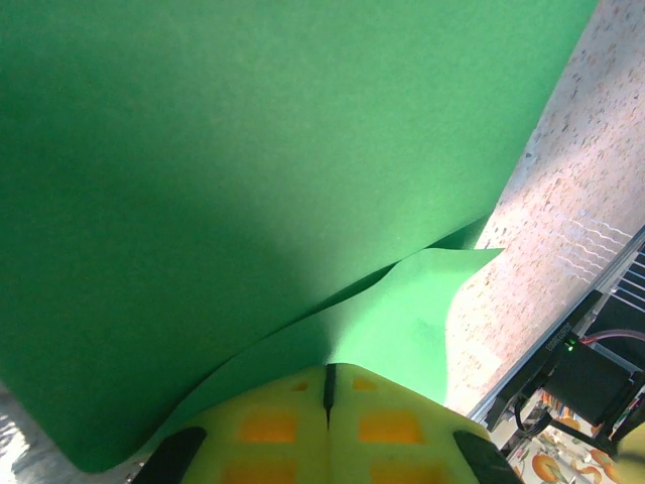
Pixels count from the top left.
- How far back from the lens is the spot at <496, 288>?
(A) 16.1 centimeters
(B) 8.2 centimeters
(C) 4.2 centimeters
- A
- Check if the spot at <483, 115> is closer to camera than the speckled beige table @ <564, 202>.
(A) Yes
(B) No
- A
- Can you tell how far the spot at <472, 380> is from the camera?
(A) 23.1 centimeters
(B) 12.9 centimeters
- A
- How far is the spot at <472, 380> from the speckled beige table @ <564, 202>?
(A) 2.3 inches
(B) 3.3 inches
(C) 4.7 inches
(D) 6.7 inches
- C
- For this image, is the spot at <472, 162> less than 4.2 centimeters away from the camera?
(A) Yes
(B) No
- B
